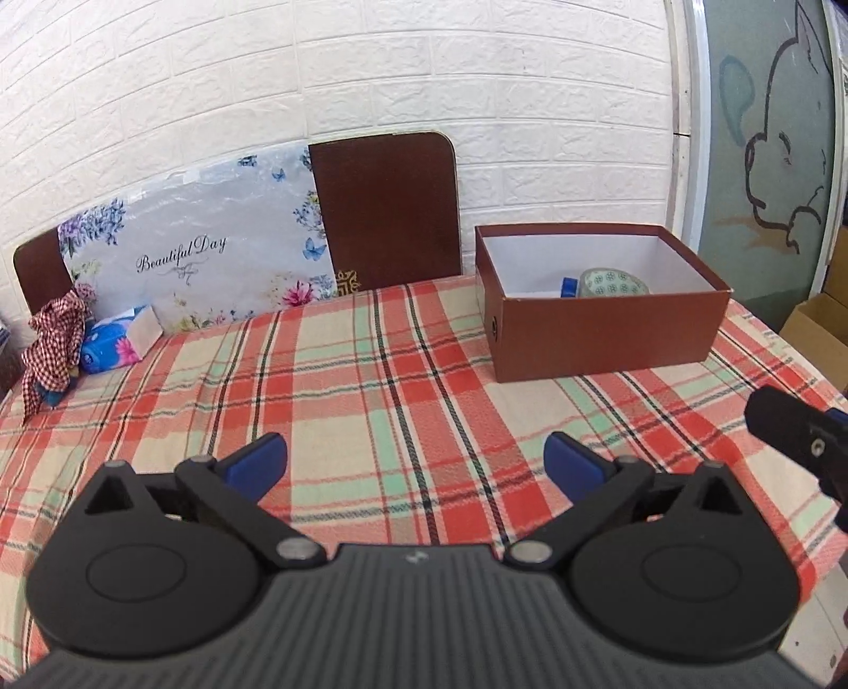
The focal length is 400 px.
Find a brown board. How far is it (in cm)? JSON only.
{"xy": [387, 212], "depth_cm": 56.9}
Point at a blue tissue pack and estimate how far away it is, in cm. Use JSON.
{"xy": [120, 342], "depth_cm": 48.3}
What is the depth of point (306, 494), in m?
0.311
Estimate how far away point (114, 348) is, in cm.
48.4
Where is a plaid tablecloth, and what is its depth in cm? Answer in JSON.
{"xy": [371, 392], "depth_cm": 41.6}
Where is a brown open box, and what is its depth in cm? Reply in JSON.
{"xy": [604, 334], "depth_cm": 36.6}
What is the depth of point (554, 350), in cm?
38.0
